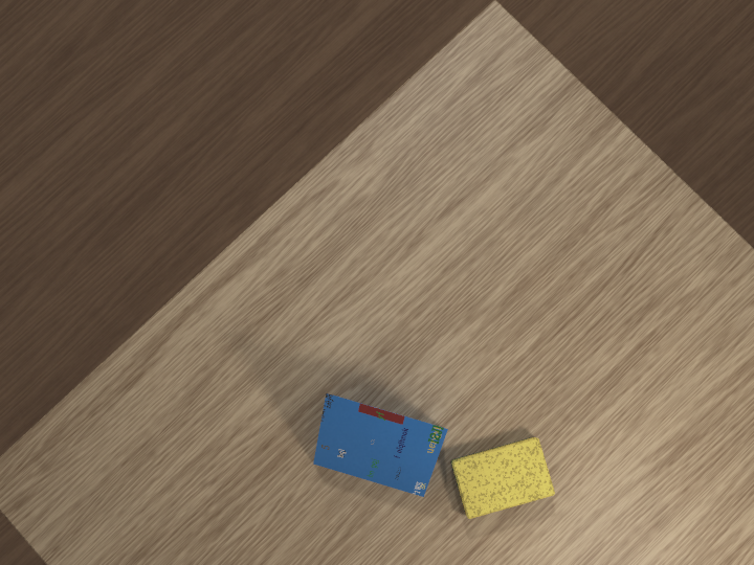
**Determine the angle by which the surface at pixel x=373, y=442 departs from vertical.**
approx. 37 deg

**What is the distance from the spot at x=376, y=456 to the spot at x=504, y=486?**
approx. 15 centimetres

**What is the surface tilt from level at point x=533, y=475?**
approx. 0 deg

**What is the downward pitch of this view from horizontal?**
approx. 82 deg

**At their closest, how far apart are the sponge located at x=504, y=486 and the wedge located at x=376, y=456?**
approx. 2 centimetres

